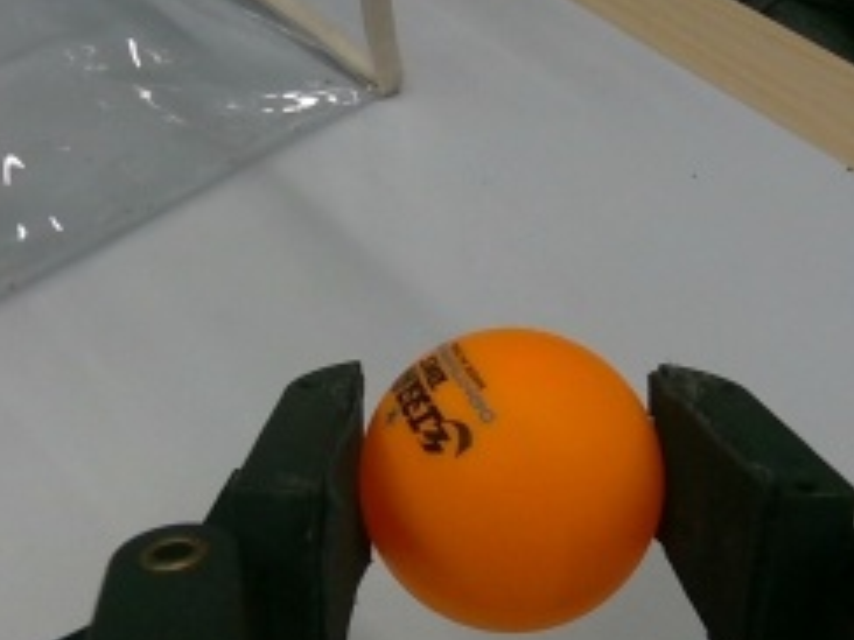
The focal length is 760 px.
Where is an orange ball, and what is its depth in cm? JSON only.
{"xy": [512, 463], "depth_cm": 7.4}
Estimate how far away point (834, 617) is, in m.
0.07
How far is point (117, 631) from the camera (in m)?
0.06
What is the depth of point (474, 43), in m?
0.30
